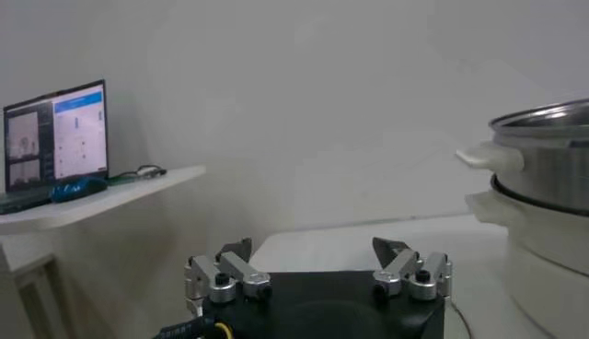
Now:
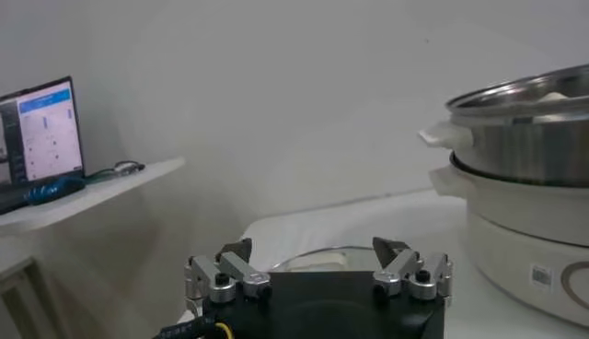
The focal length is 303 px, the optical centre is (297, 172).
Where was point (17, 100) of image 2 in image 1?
[52, 101]
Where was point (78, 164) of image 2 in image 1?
[103, 165]
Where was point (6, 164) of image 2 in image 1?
[37, 161]
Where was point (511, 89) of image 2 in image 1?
[563, 112]
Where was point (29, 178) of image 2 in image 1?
[57, 176]
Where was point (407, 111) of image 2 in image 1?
[438, 131]
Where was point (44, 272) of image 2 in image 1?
[62, 270]
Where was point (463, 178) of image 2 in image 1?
[509, 205]
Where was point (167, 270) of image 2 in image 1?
[180, 278]
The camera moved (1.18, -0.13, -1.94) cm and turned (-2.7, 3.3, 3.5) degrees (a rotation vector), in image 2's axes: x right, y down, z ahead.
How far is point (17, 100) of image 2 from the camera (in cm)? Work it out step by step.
In image 1: (52, 101)
Lens distortion: small
Corrected for the turn = (52, 101) rotated by (2.7, -3.3, -3.5) degrees = (14, 98)
Shift in x = 14 - 17 = -3 px, too small to triangulate
Depth ≈ 77.2 cm
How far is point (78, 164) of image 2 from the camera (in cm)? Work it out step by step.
In image 1: (103, 165)
Lens distortion: small
Corrected for the turn = (103, 165) rotated by (2.7, -3.3, -3.5) degrees = (77, 163)
Shift in x = 77 - 78 = -1 px, too small to triangulate
Depth ≈ 71.3 cm
